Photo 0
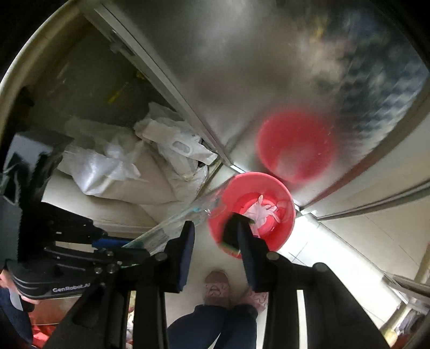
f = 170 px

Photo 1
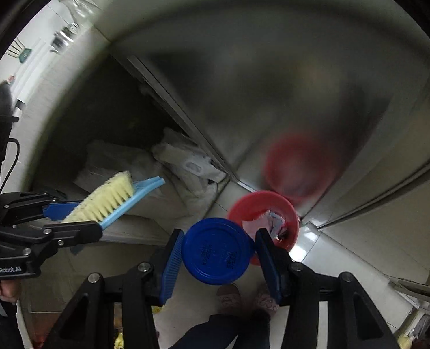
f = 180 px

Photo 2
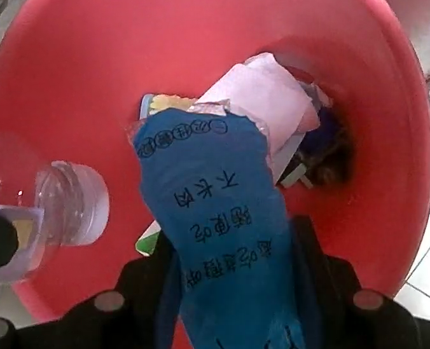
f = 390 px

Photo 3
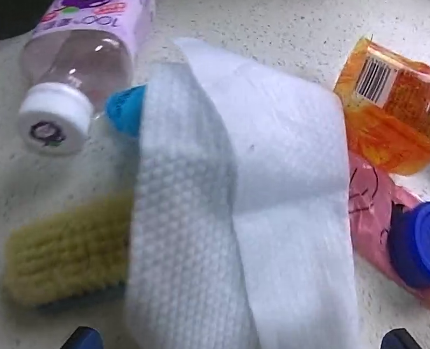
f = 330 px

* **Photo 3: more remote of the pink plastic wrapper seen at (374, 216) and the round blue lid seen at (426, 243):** The pink plastic wrapper.
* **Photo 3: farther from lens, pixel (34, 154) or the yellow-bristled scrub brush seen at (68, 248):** Pixel (34, 154).
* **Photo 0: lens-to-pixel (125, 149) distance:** 0.361 m.
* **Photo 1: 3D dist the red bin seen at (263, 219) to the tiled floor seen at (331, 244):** 0.304 m.
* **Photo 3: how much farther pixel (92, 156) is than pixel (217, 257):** 0.053 m.
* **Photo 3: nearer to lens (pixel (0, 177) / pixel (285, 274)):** Pixel (285, 274).
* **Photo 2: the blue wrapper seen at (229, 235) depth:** 0.101 m.
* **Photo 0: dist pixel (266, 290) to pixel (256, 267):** 0.014 m.
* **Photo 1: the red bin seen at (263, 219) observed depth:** 0.593 m.
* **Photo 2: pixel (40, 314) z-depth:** 0.174 m.
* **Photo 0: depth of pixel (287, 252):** 0.522 m.
